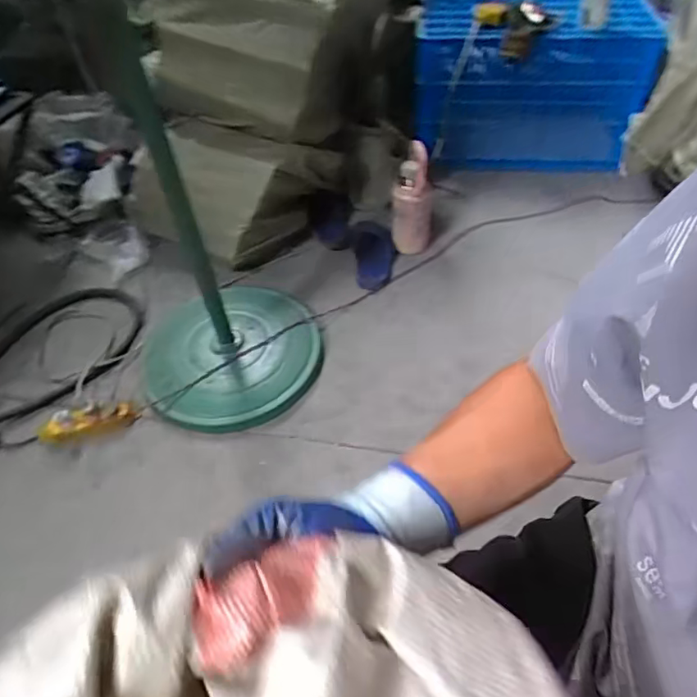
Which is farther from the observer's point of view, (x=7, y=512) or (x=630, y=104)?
(x=630, y=104)

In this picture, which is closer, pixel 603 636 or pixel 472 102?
pixel 603 636

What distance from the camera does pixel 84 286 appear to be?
1518 millimetres

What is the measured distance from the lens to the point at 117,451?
114.1 centimetres

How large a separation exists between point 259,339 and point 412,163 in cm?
59.1

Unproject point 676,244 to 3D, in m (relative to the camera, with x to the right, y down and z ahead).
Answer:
(0.147, -0.046, 0.245)

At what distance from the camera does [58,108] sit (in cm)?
181.0

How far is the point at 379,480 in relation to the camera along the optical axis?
398 mm

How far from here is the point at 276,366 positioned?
1225 millimetres

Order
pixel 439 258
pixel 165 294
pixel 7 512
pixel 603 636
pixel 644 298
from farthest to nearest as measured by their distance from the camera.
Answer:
pixel 439 258, pixel 165 294, pixel 7 512, pixel 603 636, pixel 644 298

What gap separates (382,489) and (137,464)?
0.88 meters

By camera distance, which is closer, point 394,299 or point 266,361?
point 266,361

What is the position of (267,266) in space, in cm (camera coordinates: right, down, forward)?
(-22.8, -23.0, 154.5)

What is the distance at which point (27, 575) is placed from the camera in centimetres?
106.0

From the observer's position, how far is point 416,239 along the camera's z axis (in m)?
1.55

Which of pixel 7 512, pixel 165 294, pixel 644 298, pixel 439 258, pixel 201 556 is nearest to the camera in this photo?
pixel 644 298

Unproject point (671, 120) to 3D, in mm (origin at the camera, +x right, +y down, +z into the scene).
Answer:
(699, -493, 1188)

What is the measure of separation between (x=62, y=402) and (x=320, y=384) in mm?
587

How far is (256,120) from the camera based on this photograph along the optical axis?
144.5cm

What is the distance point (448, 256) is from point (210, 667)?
4.580 ft

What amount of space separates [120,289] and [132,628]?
1.31 meters

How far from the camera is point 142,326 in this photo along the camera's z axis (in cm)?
138.0

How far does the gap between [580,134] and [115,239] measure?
1.46 metres
